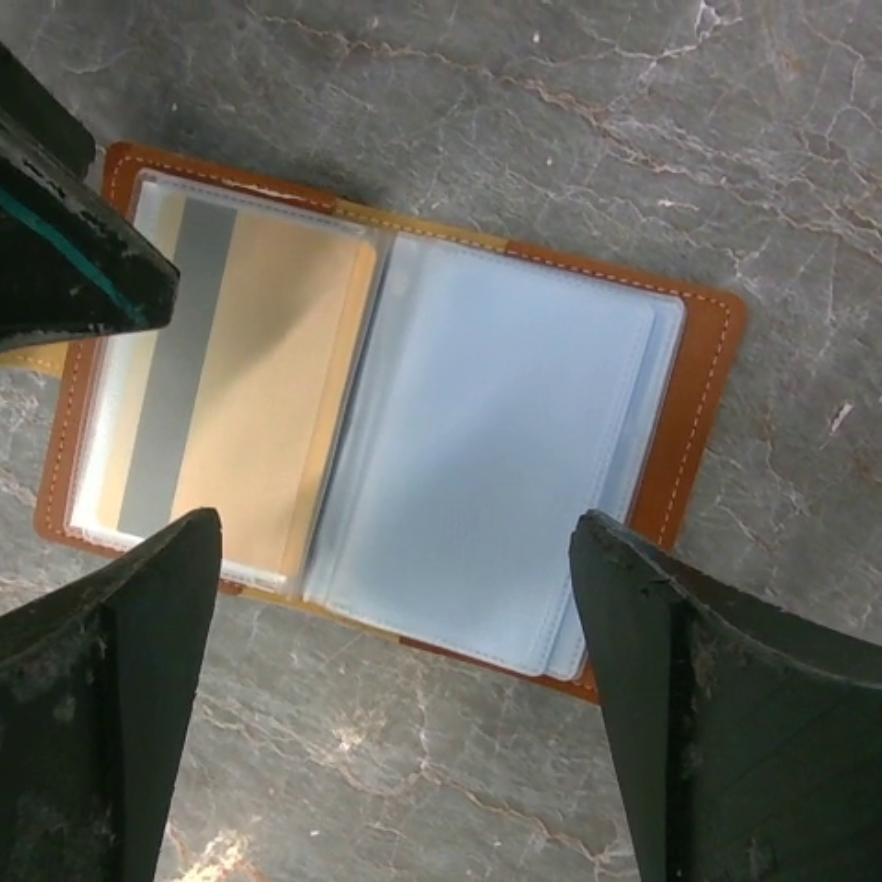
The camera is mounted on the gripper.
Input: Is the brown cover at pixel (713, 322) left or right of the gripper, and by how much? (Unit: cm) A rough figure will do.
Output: 7 centimetres right
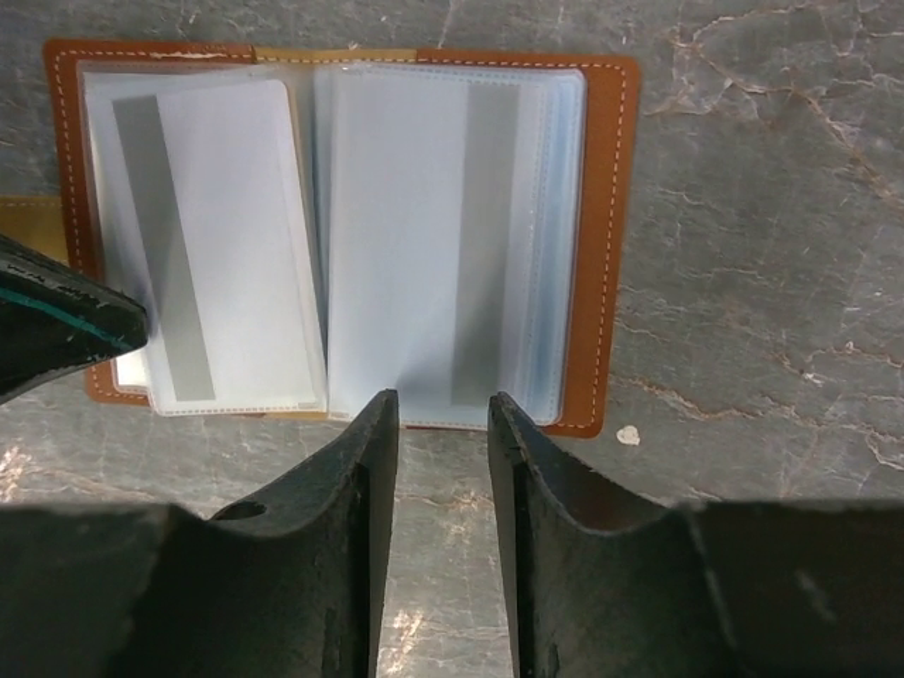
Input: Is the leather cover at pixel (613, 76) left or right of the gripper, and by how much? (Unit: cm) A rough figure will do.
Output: 5 centimetres right
